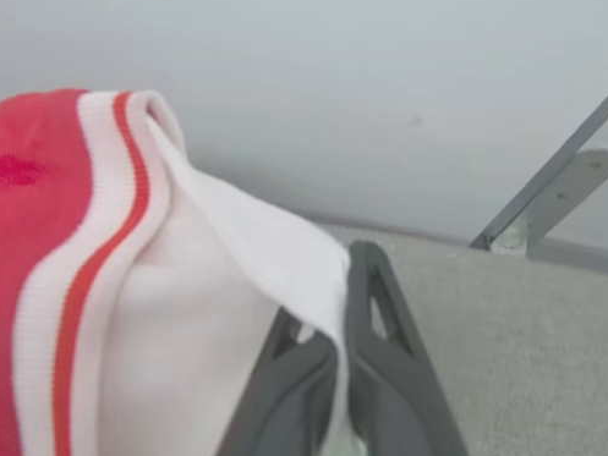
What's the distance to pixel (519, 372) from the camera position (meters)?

0.284 m

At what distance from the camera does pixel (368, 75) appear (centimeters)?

33.7 cm

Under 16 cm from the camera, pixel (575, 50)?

no

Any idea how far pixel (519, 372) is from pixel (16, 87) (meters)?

0.319 m

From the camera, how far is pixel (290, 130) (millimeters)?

380 mm

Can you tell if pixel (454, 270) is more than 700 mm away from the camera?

no

